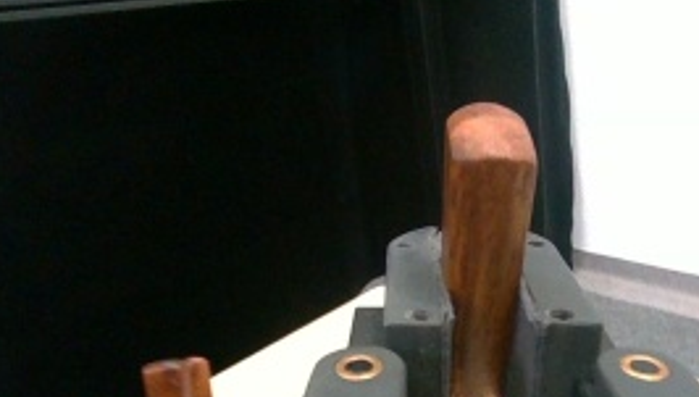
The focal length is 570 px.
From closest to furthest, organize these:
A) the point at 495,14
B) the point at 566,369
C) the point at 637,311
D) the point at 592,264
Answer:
the point at 566,369 < the point at 495,14 < the point at 637,311 < the point at 592,264

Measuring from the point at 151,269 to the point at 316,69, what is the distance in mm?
592

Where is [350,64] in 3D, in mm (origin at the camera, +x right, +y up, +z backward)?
(8, 334, -1475)

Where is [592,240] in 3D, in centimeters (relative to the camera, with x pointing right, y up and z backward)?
(88.9, -15.1, -199.8)

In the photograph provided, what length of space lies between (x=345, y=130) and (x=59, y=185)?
67.2cm

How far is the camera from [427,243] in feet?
0.344

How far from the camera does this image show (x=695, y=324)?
5.173 ft

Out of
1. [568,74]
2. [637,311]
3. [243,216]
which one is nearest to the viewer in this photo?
[243,216]

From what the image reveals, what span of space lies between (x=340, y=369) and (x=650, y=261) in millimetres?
2047

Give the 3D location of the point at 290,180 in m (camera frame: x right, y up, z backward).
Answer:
(-0.136, 0.042, -1.393)

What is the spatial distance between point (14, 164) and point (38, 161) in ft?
0.113

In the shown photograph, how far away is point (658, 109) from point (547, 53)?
17.08 inches

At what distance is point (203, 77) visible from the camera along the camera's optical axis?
1.218 meters

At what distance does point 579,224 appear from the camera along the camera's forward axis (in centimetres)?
202.0

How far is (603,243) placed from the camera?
77.19 inches

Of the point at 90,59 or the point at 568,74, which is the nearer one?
the point at 90,59

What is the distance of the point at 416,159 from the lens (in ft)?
5.407

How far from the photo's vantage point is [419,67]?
1.513 metres

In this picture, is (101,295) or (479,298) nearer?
(479,298)

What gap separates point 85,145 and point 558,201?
4.898ft

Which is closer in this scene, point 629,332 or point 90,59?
point 90,59

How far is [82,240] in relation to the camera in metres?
1.091

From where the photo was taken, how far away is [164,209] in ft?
3.898
